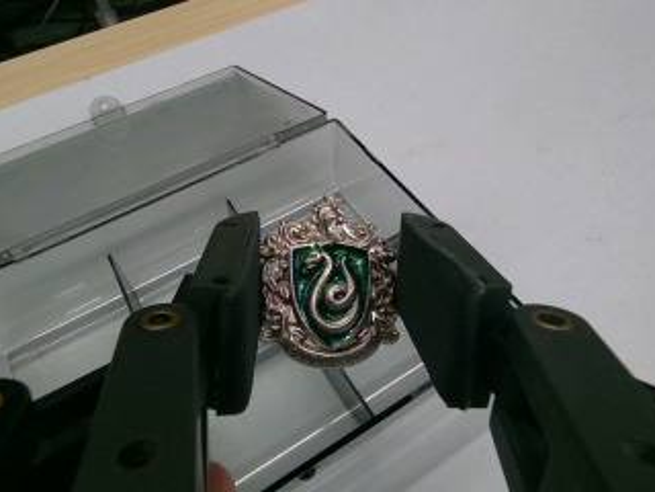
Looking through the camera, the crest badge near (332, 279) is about 9.7 centimeters away.
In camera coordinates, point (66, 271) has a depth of 19.4 centimeters.
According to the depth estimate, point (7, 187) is 24.2 centimeters from the camera.
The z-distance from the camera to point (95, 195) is 24.1 centimeters.
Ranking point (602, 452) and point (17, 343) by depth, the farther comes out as point (17, 343).
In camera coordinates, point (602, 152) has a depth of 26.1 centimeters.
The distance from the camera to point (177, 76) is 30.6 centimeters.
